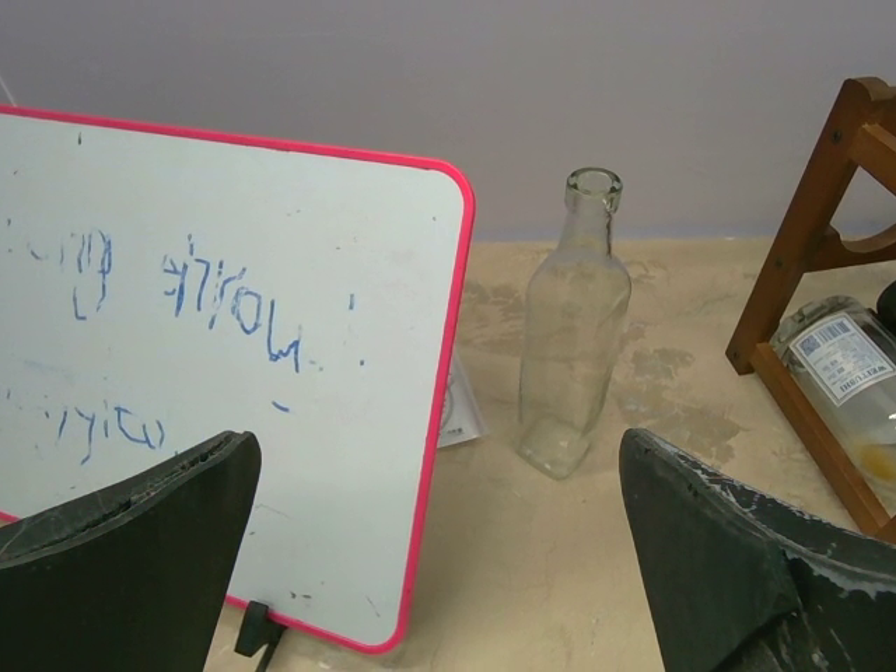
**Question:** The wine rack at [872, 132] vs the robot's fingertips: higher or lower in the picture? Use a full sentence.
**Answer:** The wine rack at [872, 132] is higher in the picture.

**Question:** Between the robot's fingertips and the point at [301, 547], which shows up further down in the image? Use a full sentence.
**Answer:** In the image, the point at [301, 547] appears further down.

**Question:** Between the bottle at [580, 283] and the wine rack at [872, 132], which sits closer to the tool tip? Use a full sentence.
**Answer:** Checking the bottle at [580, 283] against the wine rack, the one nearer my gripper is the bottle.

